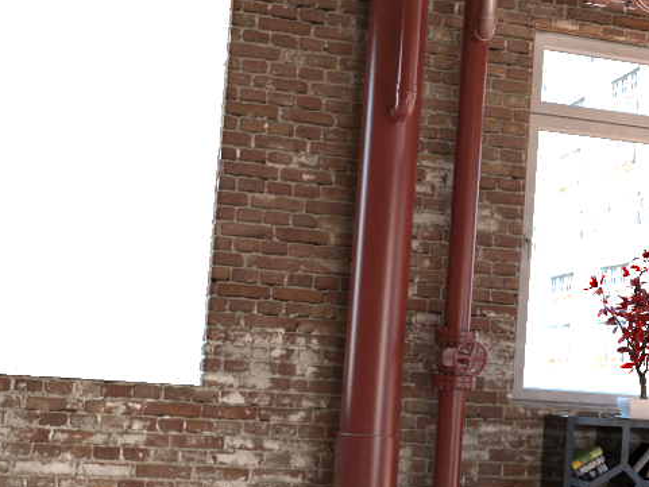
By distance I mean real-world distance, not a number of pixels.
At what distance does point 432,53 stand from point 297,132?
0.74 metres

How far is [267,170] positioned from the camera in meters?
5.36

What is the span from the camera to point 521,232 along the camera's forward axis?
5.54 m

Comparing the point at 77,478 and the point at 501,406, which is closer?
the point at 77,478

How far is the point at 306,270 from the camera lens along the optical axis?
5350 millimetres

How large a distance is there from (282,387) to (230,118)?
121cm

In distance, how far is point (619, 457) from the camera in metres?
5.22

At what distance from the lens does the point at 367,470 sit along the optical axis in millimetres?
4984

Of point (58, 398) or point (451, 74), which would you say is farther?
point (451, 74)

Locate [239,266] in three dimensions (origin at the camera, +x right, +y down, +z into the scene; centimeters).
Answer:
(-36, 10, 530)

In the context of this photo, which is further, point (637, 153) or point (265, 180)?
point (637, 153)

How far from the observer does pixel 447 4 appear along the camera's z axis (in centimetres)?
558

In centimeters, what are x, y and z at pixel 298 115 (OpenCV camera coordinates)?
(-11, -57, 541)

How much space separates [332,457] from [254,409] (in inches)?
16.2

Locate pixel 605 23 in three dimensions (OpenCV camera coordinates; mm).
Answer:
(1356, -1070, 5718)

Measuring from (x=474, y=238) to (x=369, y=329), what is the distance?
643 millimetres

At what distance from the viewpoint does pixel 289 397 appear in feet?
17.3

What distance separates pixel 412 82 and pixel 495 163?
748mm

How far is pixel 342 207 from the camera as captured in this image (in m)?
5.40

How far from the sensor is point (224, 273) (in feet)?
17.3

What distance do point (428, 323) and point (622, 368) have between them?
1035 millimetres
